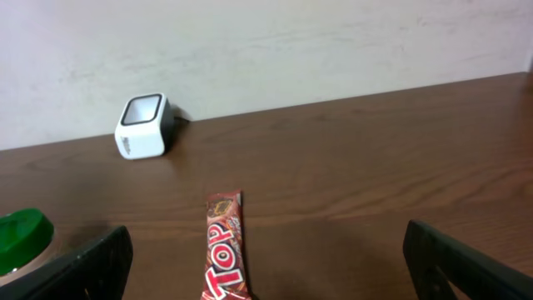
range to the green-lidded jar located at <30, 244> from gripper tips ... 0.265 meters
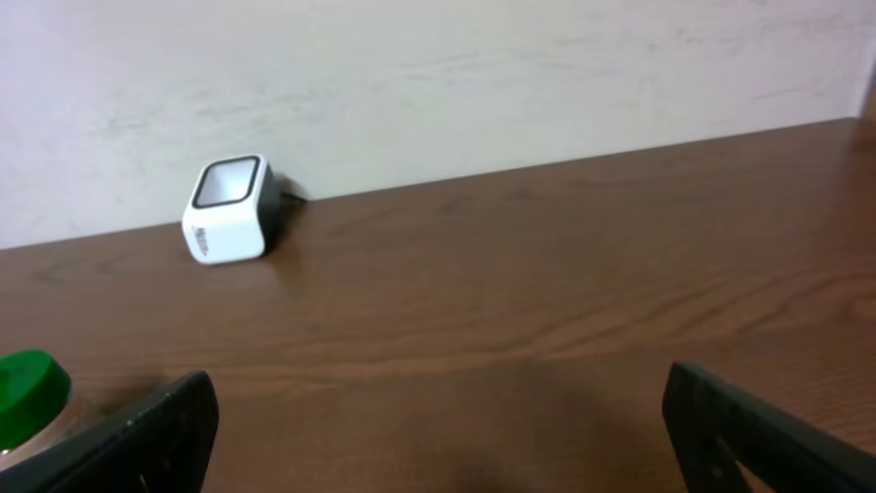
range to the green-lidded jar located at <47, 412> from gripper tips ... 0.268 meters
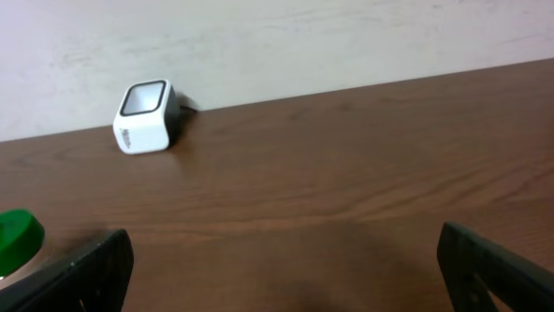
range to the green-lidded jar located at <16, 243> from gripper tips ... 0.266 meters
